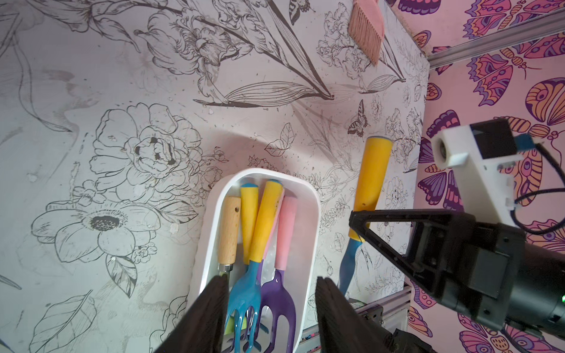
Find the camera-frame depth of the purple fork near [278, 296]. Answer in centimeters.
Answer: Its depth is about 29.4 centimeters.
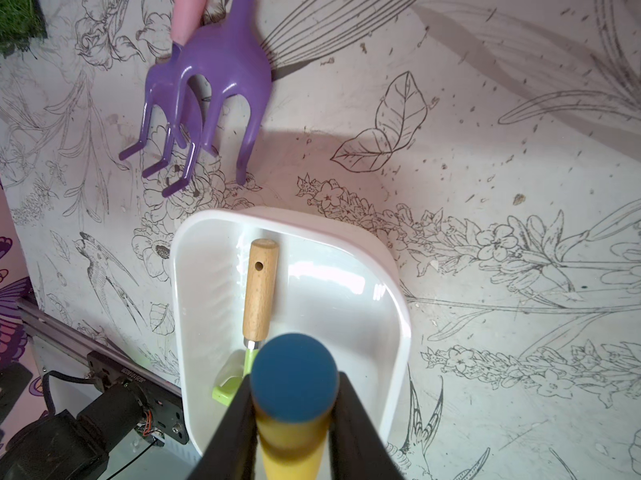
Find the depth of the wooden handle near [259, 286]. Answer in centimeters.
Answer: Its depth is about 21.5 centimeters.
